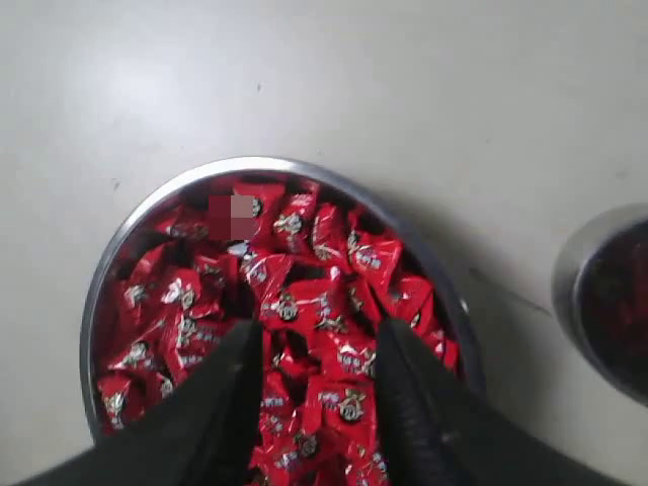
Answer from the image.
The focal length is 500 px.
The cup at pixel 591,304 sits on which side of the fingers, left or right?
right
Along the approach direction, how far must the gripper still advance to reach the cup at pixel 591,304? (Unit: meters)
0.046 meters
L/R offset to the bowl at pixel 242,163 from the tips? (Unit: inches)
left: 1.6 inches
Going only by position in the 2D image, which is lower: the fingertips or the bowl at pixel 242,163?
the fingertips
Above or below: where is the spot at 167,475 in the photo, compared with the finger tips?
below
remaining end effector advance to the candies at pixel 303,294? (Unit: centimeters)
13.0 centimeters
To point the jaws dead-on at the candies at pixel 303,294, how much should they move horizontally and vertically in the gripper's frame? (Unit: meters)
left: 0.008 meters and down: 0.055 meters
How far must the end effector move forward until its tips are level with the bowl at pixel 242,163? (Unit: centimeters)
15.4 centimeters
